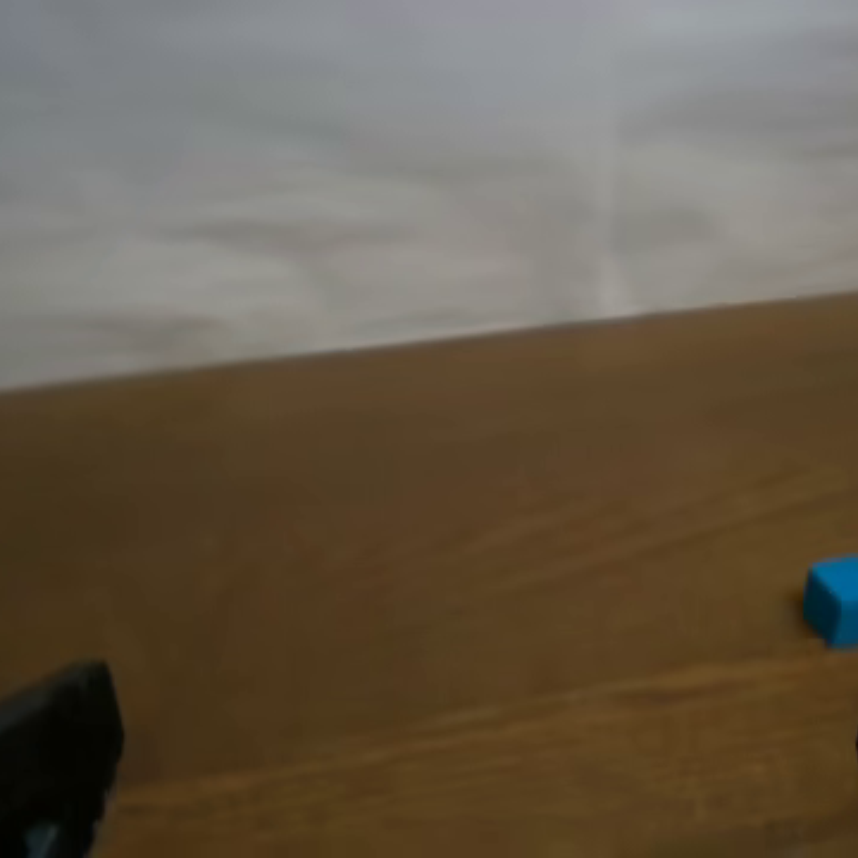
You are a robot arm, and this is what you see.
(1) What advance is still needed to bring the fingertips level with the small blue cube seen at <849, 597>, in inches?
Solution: Something like 8.1 in.
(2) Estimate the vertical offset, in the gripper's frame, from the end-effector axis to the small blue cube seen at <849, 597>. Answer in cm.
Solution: Move the gripper 13.9 cm down.
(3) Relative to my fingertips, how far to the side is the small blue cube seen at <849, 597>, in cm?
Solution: Maybe 14.6 cm to the right.
